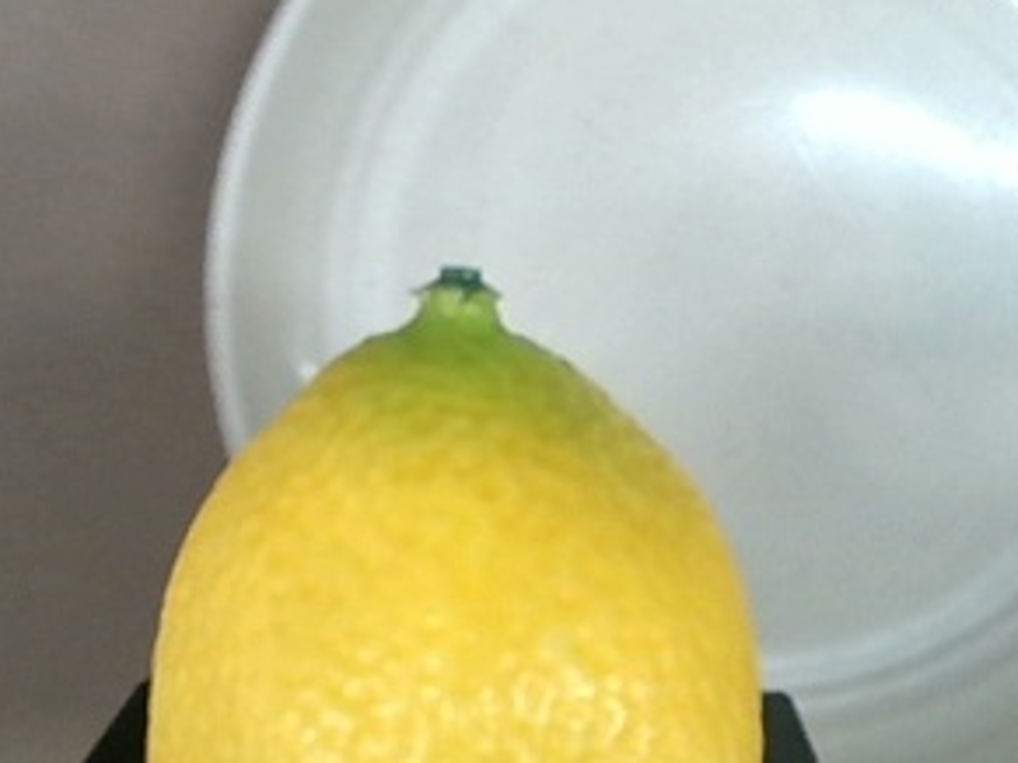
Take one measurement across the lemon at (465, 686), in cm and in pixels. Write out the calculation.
Physical size ≈ 5.7 cm
Opposite edges: (155, 686), (757, 686)
Size in pixels = 757 − 155 = 602 px
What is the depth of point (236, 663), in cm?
12.0
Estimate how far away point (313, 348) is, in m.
0.246
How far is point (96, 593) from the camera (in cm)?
25.5
